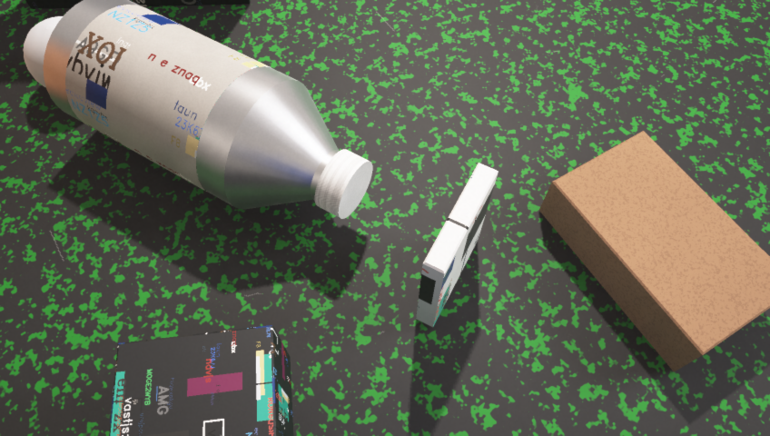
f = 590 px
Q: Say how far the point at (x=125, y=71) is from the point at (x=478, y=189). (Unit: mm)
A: Approx. 170 mm
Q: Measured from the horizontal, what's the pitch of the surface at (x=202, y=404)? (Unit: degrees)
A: Approx. 0 degrees
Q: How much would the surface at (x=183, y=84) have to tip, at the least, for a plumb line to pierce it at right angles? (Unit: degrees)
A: Approx. 14 degrees
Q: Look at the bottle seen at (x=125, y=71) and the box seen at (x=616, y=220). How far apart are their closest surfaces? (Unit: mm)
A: Approx. 87 mm
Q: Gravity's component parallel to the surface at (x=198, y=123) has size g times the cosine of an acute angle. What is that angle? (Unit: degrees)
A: Approx. 55 degrees
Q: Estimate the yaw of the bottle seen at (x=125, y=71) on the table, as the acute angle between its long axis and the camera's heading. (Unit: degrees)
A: Approx. 59 degrees
